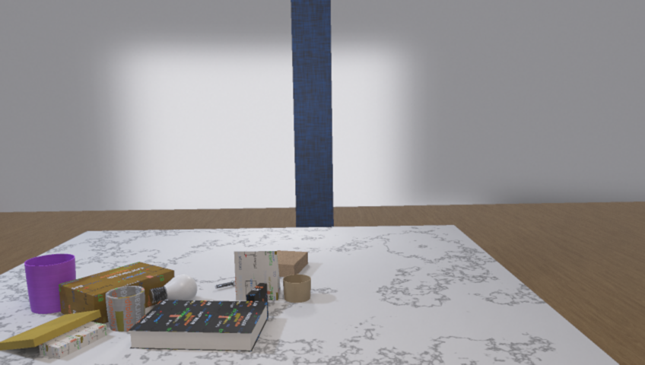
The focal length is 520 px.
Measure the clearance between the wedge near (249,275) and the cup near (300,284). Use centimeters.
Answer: 1 cm.
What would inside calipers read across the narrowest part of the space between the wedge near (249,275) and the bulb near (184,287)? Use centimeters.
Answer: 7 cm.
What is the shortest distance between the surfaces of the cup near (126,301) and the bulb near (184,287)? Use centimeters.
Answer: 3 cm.
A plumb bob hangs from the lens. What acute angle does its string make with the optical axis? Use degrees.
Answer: 82 deg.
